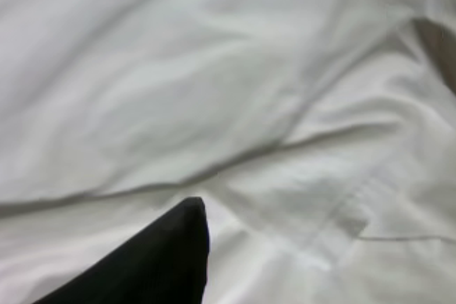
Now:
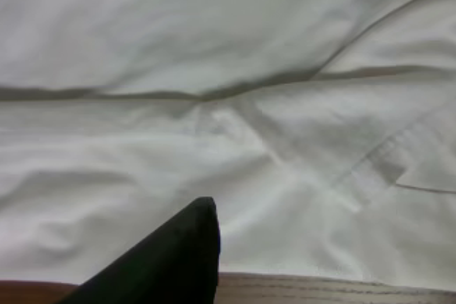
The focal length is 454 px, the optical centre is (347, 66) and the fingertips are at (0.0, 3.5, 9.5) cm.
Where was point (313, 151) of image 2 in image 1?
[280, 218]
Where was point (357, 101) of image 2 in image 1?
[313, 165]
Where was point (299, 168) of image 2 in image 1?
[270, 236]
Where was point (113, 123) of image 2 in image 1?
[108, 220]
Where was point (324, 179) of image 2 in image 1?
[294, 243]
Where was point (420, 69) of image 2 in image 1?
[364, 127]
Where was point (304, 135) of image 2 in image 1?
[271, 205]
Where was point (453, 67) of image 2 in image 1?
[393, 121]
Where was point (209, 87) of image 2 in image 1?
[188, 174]
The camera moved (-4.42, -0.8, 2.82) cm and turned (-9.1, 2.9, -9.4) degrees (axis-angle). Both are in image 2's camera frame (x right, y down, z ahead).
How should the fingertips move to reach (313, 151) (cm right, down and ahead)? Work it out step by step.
Match in image 1: (280, 218)
Lens distortion: small
Corrected for the turn = (280, 218) rotated by (9.1, -2.9, 9.4) degrees = (242, 128)
Parallax in x = 242 - 313 = -71 px
Pixels from centre = 242 - 347 = -105 px
Depth = (focal length * move right - pixels from centre * move ahead) / parallax = (454 * (-4.42) - (-105) * 2.82) / (-71) = (-2006.68 - (-296.1)) / (-71) = -1710.58 / (-71) = 24.1 cm
Right of the camera = (x - centre x) * depth / focal length = (313 - 347) * 24.1 / 454 = -1.8 cm
Down from the camera = (y - centre y) * depth / focal length = (151 - 66) * 24.1 / 454 = 4.5 cm
Offset = (right, down, depth) - fingertips = (-1.8, 4.5, 24.1) - (0.0, 3.5, 9.5) = (-1.8, 1.0, 14.6) cm
Between the fingers? no
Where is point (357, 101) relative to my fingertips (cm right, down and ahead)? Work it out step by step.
Match in image 1: (313, 165)
Lens distortion: small
Corrected for the turn = (313, 165) rotated by (9.1, -2.9, 9.4) degrees = (281, 83)
Parallax in x = 281 - 357 = -76 px
Pixels from centre = 281 - 347 = -66 px
Depth = (focal length * move right - pixels from centre * move ahead) / parallax = (454 * (-4.42) - (-66) * 2.82) / (-76) = (-2006.68 - (-186.12)) / (-76) = -1820.56 / (-76) = 24.0 cm
Right of the camera = (x - centre x) * depth / focal length = (357 - 347) * 24.0 / 454 = 0.5 cm
Down from the camera = (y - centre y) * depth / focal length = (101 - 66) * 24.0 / 454 = 1.9 cm
Offset = (right, down, depth) - fingertips = (0.5, 1.9, 24.0) - (0.0, 3.5, 9.5) = (0.5, -1.6, 14.5) cm
Between the fingers? no
